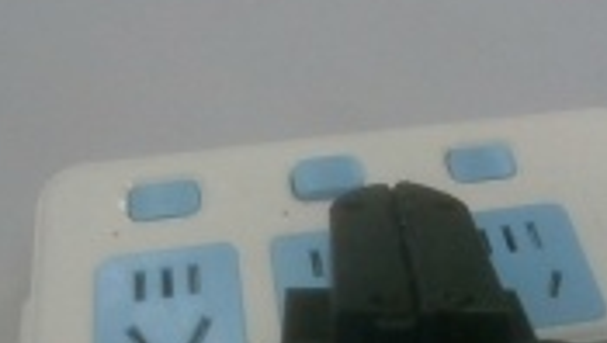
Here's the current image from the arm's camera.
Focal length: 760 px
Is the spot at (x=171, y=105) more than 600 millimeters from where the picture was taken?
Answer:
no
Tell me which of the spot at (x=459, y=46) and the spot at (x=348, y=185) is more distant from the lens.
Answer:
the spot at (x=459, y=46)
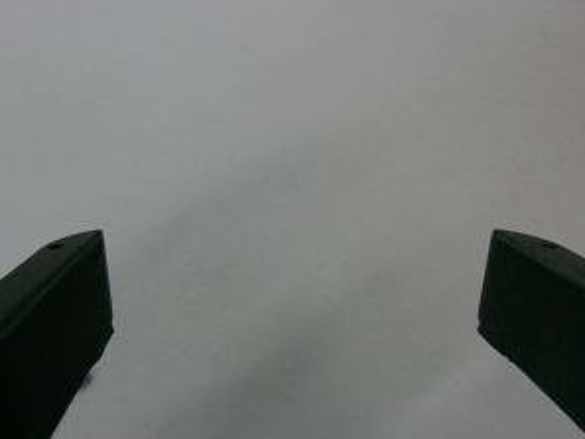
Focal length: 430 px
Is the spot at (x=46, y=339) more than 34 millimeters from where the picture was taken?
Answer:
yes
